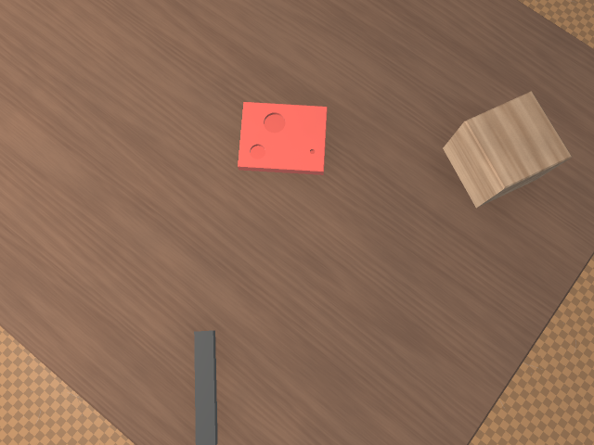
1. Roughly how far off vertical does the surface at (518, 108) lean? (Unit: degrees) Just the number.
90
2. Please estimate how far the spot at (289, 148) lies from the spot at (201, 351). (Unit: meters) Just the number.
0.177
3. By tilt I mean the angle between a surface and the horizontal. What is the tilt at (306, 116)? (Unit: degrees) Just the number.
0
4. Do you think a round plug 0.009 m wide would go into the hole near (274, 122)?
yep
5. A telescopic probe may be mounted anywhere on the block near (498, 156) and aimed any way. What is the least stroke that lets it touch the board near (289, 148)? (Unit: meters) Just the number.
0.101
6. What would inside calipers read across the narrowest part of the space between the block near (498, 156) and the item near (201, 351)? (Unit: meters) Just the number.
0.236
